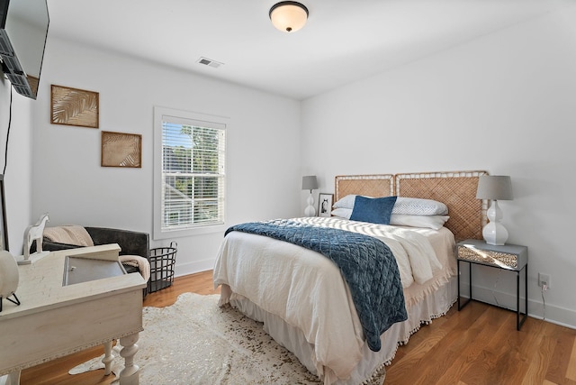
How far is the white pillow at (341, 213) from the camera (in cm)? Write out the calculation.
Endpoints: (332, 210), (351, 214)
True span ≈ 26.3 cm
Span in the image = sqrt((351 - 332)^2 + (214 - 210)^2) = 19 px
Focal length ≈ 270 px
Distance = focal length * true span / span in the image = 270 * 26.3 / 19 = 373.7 cm
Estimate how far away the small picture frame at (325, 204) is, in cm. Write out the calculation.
Endpoints: (326, 192), (326, 216)
True span ≈ 39.7 cm
Span in the image = 216 - 192 = 24 px
Distance = focal length * true span / span in the image = 270 * 39.7 / 24 = 446.6 cm
